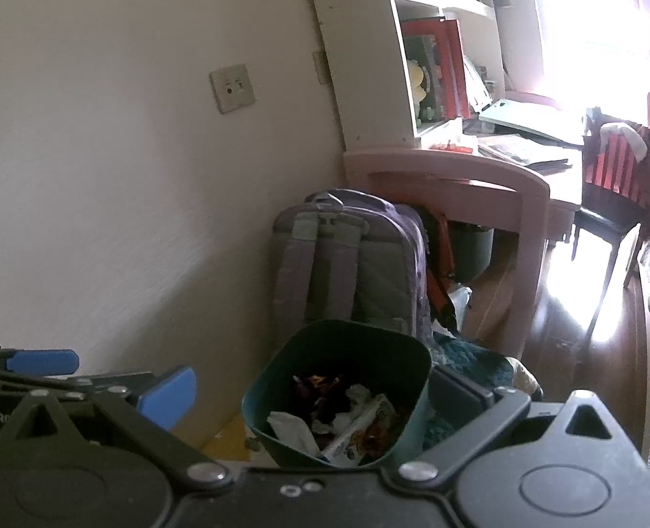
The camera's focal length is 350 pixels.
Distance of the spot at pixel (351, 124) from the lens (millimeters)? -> 848 millimeters
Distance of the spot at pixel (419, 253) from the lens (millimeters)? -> 625 millimeters
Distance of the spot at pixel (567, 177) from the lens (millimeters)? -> 702 millimeters
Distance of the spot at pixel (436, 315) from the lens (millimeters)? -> 827 millimeters
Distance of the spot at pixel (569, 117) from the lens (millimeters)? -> 1112 millimeters
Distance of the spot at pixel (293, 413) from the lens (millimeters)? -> 554 millimeters
